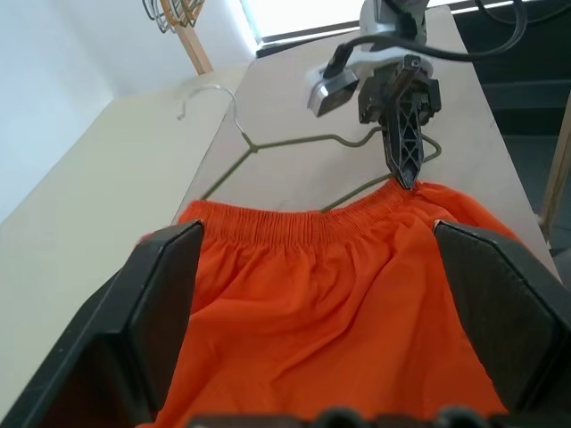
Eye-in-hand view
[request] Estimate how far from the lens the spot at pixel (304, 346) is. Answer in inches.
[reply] 10.6 in
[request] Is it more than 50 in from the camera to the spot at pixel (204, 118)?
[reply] no
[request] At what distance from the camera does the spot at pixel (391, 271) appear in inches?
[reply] 10.9 in
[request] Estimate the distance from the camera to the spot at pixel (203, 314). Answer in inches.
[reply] 11.6 in
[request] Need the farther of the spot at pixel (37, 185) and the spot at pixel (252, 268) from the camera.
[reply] the spot at pixel (37, 185)
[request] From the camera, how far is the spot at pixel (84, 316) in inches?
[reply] 2.5 in
